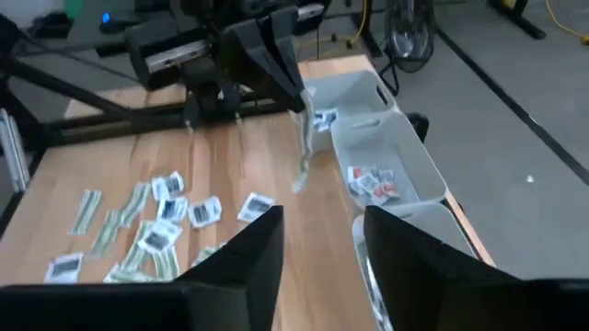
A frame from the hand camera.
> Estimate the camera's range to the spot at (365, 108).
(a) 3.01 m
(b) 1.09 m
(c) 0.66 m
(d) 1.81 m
(c) 0.66 m
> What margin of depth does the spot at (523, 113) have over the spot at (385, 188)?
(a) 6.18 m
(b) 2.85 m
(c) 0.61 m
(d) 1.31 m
(d) 1.31 m
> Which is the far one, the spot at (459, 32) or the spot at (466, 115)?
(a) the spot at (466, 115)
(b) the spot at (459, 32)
(b) the spot at (459, 32)
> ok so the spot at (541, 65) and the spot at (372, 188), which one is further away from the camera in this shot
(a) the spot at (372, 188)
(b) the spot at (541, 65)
(b) the spot at (541, 65)
